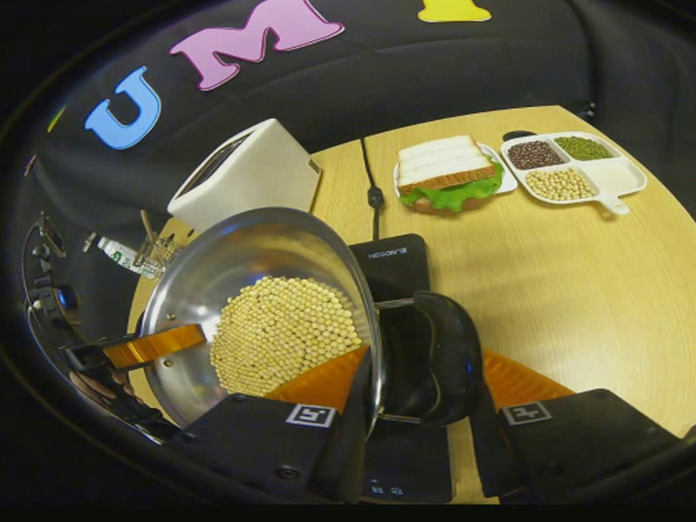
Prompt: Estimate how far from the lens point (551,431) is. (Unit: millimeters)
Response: Roughly 37 millimeters.

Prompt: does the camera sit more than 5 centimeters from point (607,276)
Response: Yes.

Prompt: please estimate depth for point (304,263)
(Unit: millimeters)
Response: Roughly 219 millimeters.

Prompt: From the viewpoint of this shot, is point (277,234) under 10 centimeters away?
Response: No.

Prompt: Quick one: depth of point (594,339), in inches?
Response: Roughly 4.5 inches.

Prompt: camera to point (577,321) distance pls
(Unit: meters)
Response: Roughly 0.130 meters.

